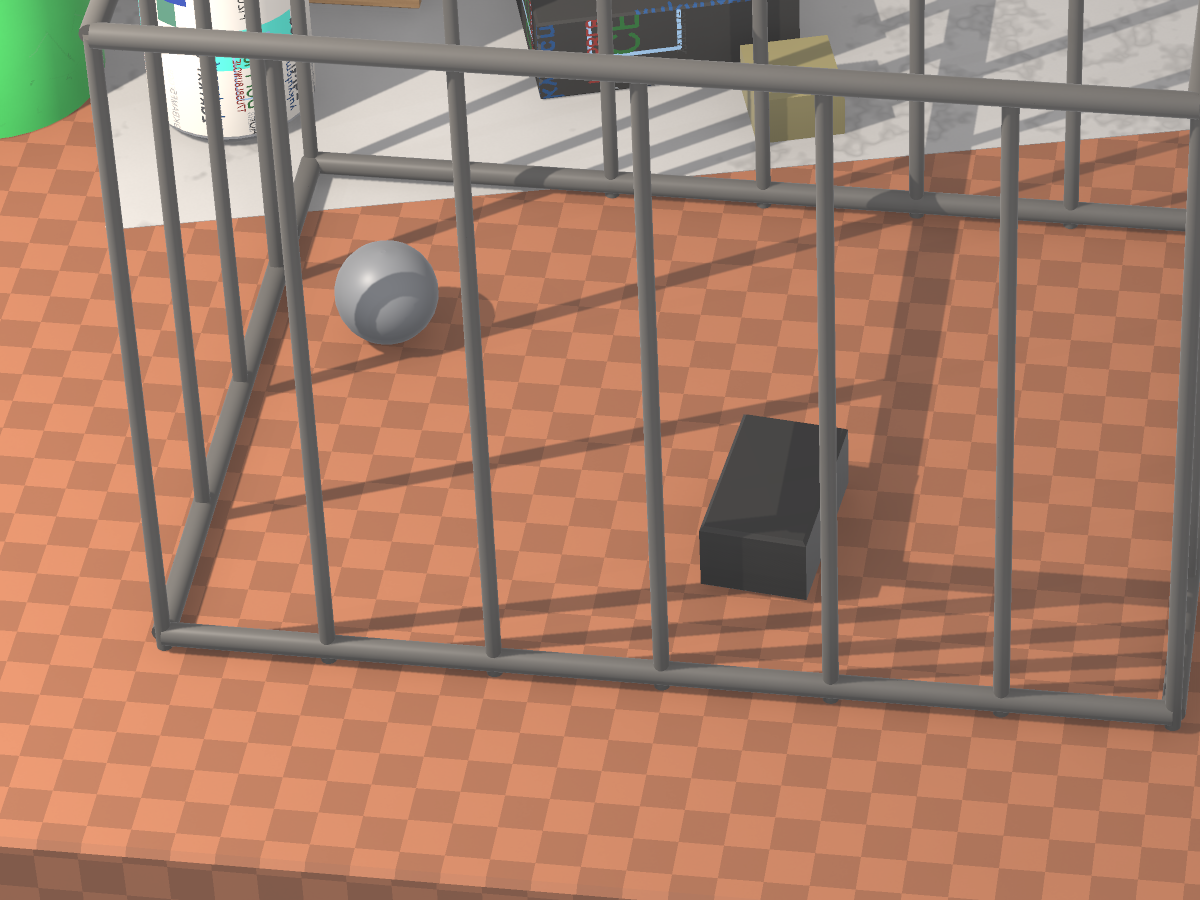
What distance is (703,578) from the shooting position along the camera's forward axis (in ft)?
5.091

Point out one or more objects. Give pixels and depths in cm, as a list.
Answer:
- block (768, 509): 154.5 cm

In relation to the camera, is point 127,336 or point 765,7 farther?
point 765,7

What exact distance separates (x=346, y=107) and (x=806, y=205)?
0.513 feet

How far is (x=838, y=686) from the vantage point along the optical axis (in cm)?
151.1

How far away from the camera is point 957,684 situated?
1.509 meters

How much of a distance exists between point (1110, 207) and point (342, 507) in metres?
0.260

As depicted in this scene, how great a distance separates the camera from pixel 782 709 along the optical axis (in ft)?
4.971

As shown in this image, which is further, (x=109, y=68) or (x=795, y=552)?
(x=109, y=68)

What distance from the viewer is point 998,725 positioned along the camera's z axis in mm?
1507

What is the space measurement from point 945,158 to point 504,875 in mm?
337

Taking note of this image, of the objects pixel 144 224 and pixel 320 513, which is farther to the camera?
pixel 144 224

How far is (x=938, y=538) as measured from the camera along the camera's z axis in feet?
5.140

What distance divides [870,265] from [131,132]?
0.798 feet

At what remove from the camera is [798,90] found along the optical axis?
1377 millimetres

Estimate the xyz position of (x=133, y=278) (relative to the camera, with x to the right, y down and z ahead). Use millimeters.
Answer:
(-143, -52, 1670)

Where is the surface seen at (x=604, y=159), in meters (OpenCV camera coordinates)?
(0.001, -0.090, 1.683)

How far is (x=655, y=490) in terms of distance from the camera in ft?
4.836
